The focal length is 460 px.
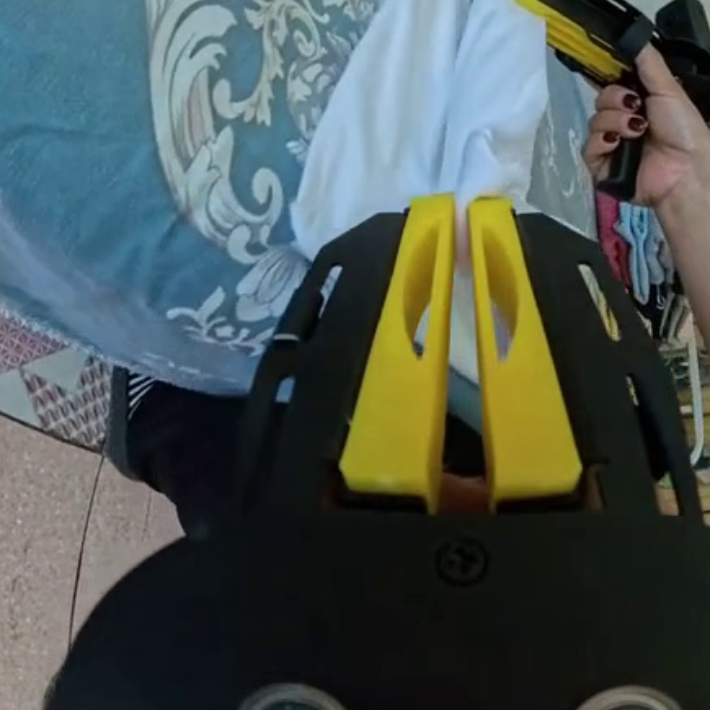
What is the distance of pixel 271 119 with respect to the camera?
200mm

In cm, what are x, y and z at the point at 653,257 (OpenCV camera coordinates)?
(81.5, -23.3, 106.0)

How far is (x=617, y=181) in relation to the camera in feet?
0.906

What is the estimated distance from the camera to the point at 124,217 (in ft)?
0.540

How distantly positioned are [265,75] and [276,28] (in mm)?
34

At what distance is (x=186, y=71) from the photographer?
0.159 meters

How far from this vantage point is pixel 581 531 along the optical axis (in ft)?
0.179

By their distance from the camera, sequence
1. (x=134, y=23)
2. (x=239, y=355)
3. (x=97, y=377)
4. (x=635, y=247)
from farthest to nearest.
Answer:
(x=635, y=247) > (x=97, y=377) > (x=239, y=355) > (x=134, y=23)

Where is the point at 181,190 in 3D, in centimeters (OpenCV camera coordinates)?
(-7.2, -6.1, 17.2)

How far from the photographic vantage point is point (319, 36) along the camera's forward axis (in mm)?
226

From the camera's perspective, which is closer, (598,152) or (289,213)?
(289,213)

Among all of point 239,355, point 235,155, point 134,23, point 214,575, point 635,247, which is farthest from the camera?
point 635,247

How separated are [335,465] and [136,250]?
144 millimetres

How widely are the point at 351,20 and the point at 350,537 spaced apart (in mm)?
305

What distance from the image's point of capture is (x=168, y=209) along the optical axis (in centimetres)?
17.3

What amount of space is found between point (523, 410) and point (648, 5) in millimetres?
1310

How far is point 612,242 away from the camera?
3.417ft

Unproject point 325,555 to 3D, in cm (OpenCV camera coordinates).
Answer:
(-0.5, 2.7, 6.0)

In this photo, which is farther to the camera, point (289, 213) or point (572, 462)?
point (289, 213)

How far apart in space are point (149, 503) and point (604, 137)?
0.834 metres

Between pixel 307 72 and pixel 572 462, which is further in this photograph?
pixel 307 72

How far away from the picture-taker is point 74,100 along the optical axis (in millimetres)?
132

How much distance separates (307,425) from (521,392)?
36mm
